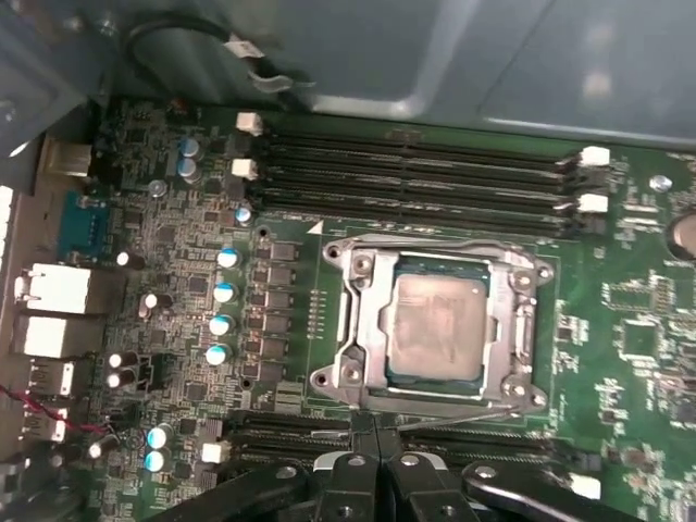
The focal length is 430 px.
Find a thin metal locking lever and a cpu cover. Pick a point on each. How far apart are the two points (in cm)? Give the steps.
Thin metal locking lever: at (454, 421), depth ≈ 18.4 cm
Cpu cover: at (364, 327), depth ≈ 18.3 cm
Offset across the image ≈ 5.6 cm
Depth offset = 18.4 - 18.3 = 0.1 cm
Total distance = √(offset across the image² + depth offset²) = √(5.6² + 0.1²) = 5.6 cm
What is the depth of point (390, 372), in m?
0.182
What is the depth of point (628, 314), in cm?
19.1
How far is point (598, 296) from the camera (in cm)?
19.2
